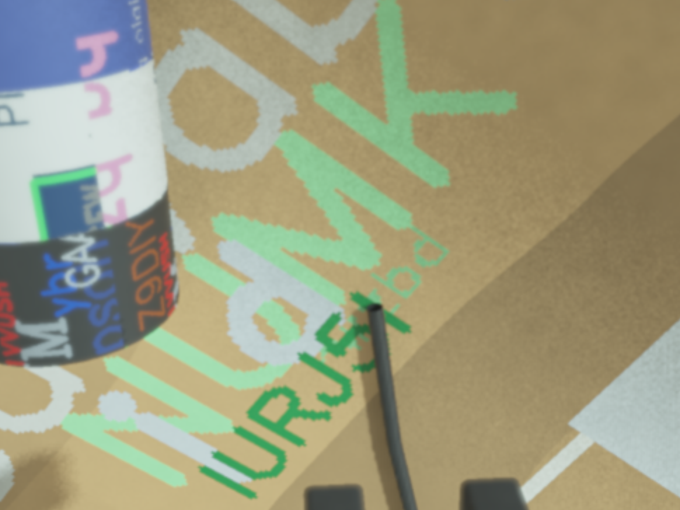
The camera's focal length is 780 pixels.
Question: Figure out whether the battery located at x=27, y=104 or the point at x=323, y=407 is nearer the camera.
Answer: The battery located at x=27, y=104

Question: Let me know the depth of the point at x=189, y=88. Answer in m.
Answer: 0.12 m

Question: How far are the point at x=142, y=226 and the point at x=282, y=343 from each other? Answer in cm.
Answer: 5 cm

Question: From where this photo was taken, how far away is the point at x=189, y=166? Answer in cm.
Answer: 13 cm

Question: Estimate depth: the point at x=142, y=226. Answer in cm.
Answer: 11 cm

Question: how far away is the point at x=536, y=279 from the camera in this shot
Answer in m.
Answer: 0.14 m

